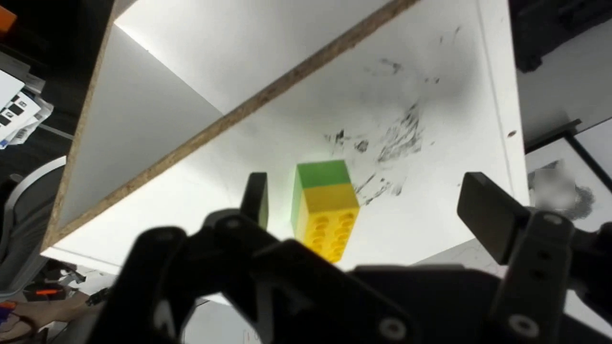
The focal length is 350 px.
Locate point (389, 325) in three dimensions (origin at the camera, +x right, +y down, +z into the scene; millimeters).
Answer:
(16, 30, 69)

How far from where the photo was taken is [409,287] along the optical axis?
3.41 inches

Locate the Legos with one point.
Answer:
[330,200]

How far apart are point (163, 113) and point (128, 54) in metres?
0.082

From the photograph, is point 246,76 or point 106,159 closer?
point 106,159

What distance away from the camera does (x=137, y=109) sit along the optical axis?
36.5 cm

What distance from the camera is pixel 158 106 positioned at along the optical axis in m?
0.398

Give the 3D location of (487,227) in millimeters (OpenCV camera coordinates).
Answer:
(72, 21, 139)

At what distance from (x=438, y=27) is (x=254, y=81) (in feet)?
1.183

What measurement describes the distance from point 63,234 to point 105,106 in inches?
5.81

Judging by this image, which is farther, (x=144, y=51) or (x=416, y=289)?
(x=144, y=51)

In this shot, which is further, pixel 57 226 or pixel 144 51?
pixel 144 51

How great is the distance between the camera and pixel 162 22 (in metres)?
0.420

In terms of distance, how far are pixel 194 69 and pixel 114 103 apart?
15.4 centimetres

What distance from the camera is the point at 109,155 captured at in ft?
0.989

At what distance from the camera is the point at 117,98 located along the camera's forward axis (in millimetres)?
349

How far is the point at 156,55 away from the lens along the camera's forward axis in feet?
1.475

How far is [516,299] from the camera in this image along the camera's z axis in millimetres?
75
